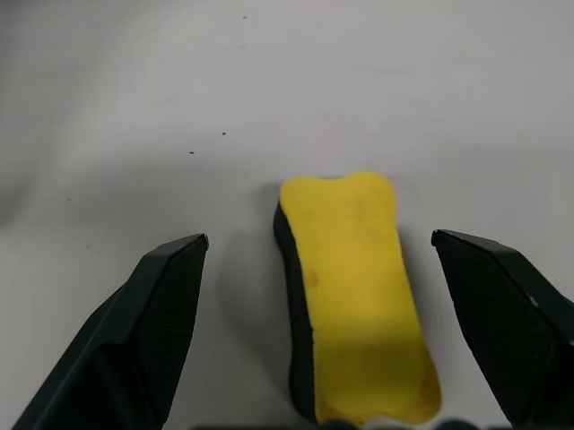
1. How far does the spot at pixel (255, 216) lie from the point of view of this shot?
approx. 127 millimeters
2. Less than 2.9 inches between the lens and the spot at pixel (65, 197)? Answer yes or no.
no
